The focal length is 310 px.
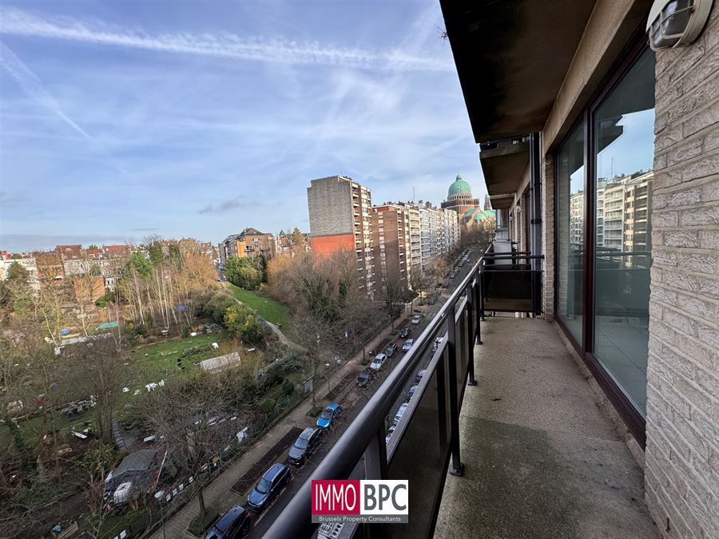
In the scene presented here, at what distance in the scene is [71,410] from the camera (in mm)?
14812

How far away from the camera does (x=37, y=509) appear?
9758mm

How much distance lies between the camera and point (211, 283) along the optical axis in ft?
112

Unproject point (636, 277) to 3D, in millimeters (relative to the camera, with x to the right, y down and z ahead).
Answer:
(1887, 54, 2127)

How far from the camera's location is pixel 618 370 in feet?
7.91

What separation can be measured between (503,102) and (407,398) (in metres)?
3.67

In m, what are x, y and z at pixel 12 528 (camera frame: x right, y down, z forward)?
(-9.68, 7.22, 8.70)

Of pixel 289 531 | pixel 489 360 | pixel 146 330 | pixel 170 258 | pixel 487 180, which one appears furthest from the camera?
pixel 170 258

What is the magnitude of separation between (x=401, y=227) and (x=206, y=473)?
125 feet

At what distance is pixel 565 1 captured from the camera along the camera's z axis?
2.09 m

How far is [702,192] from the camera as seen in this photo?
1.13 m

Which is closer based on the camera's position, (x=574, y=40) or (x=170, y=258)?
(x=574, y=40)

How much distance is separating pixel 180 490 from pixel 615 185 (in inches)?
548

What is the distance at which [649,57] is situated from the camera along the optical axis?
1.90m

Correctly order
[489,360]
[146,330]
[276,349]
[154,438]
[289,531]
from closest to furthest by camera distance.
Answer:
[289,531] → [489,360] → [154,438] → [276,349] → [146,330]

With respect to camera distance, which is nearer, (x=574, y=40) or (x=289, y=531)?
(x=289, y=531)

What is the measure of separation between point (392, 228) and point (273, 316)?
2182 cm

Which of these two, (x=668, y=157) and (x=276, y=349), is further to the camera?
(x=276, y=349)

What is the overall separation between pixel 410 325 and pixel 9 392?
24.4 meters

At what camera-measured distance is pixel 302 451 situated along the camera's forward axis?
11859 mm

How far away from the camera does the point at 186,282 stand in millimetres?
31391

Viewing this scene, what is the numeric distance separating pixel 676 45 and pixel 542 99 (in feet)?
9.24

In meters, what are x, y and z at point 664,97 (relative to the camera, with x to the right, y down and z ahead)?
(1.34, -0.75, 1.37)
